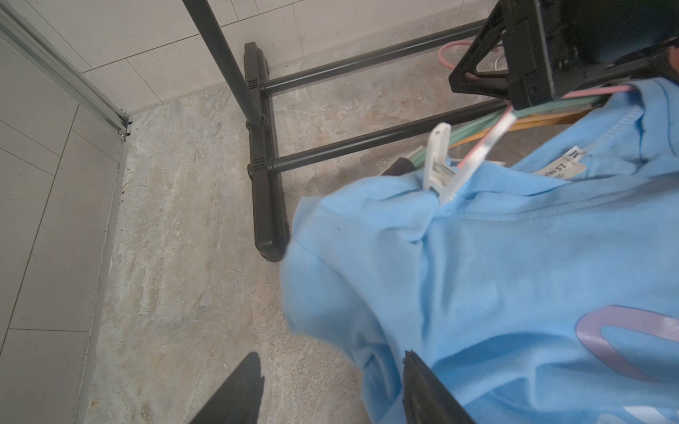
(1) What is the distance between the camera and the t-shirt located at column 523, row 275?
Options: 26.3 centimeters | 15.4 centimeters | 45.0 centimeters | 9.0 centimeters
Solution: 15.4 centimeters
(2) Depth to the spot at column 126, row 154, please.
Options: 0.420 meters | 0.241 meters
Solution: 0.420 meters
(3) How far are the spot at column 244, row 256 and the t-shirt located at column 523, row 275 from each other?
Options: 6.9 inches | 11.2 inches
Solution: 11.2 inches
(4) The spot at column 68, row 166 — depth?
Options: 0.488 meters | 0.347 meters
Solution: 0.347 meters
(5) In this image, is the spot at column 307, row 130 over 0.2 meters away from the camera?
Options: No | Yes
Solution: Yes
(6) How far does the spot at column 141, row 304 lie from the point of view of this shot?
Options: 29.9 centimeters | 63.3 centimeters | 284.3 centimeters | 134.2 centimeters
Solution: 29.9 centimeters
